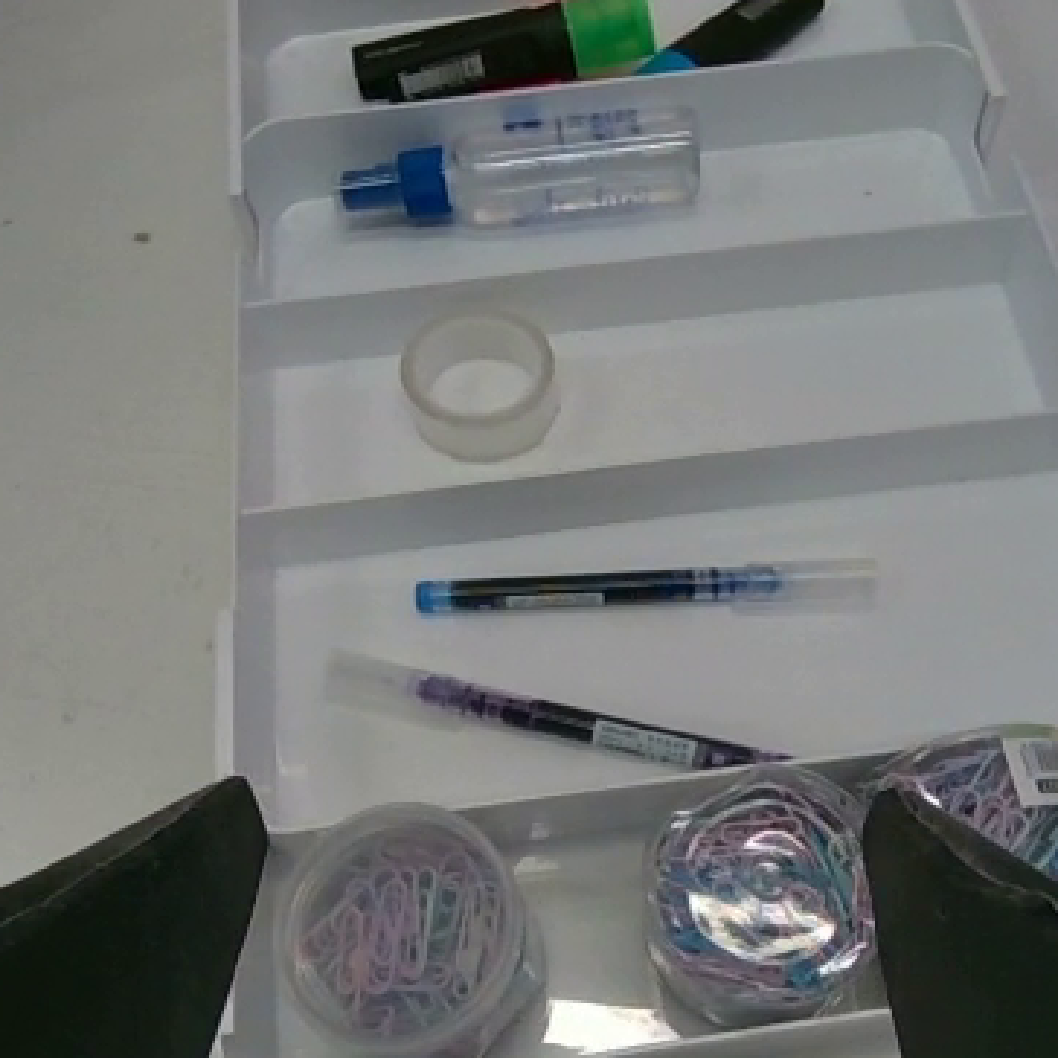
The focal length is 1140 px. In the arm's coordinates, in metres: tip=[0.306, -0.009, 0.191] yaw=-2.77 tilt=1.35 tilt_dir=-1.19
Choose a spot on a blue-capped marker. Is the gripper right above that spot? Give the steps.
Blue-capped marker: pixel (754, 30)
Going straight down, the gripper lands at: (609, 1035)
Offset right in the picture ~ 0.056 m
Offset up in the picture ~ 0.376 m
Picture right, in the arm's axes = (cos(yaw), sin(yaw)) = (cos(-2.77), sin(-2.77)) = (-0.932, -0.363)
Picture up, in the arm's axes = (-sin(yaw), cos(yaw)) = (0.363, -0.932)
Move = offset right * picture right + offset up * picture up = 0.056 * (-0.932, -0.363) + 0.376 * (0.363, -0.932) = (0.084, -0.371) m
Goal = tip + move = (0.306, -0.009) + (0.084, -0.371) = (0.390, -0.380) m
Length of the move = sqrt(0.084**2 + (-0.371)**2) = 0.380 m
Lined up (within 0.02 m)? 0.380 >= 0.02, so no
